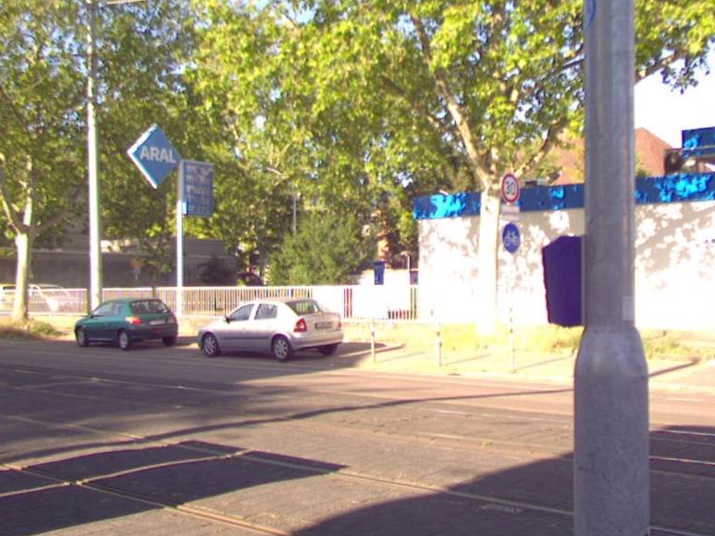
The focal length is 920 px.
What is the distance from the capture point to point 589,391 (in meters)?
14.4

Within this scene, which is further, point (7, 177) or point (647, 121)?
point (7, 177)

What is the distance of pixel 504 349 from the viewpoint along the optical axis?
2078 cm

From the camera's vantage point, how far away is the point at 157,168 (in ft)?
101

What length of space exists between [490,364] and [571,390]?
4.60 metres

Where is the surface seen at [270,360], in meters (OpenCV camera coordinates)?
(-2.10, 2.18, 22.32)

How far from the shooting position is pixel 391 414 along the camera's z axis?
10.0m

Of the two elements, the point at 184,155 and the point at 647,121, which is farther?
the point at 184,155

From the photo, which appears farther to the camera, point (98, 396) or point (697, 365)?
point (697, 365)

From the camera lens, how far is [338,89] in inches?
769

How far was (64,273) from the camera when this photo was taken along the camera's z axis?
165ft

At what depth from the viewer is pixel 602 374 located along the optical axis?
16.8 metres

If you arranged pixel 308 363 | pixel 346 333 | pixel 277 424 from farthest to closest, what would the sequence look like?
1. pixel 346 333
2. pixel 308 363
3. pixel 277 424

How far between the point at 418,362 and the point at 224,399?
883 centimetres

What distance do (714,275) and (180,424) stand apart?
56.0 feet

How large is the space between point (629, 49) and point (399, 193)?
57.4m

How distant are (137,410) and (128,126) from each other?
22.2m

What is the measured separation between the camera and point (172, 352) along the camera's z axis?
2573 centimetres

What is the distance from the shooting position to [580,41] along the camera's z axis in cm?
189

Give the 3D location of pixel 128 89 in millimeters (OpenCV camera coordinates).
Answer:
(-8035, -6103, 32468)

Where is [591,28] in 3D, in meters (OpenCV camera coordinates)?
(0.48, -0.47, 1.87)

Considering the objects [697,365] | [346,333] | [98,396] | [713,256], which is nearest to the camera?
[98,396]

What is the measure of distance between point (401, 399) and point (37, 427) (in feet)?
14.9
